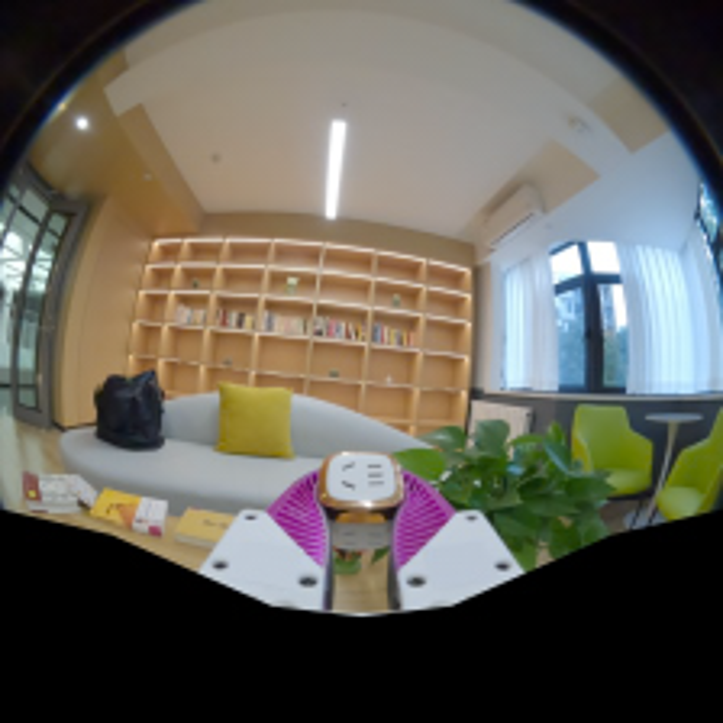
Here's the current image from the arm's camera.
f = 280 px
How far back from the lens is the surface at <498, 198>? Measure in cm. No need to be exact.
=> approximately 209 centimeters
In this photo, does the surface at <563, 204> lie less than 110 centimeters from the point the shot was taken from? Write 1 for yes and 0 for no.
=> 0
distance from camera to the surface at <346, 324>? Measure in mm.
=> approximately 2951 millimeters
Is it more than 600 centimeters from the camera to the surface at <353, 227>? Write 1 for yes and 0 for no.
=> 0
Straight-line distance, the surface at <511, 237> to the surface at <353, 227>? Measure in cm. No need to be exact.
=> approximately 166 centimeters
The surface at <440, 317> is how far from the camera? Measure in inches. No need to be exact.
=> approximately 119 inches
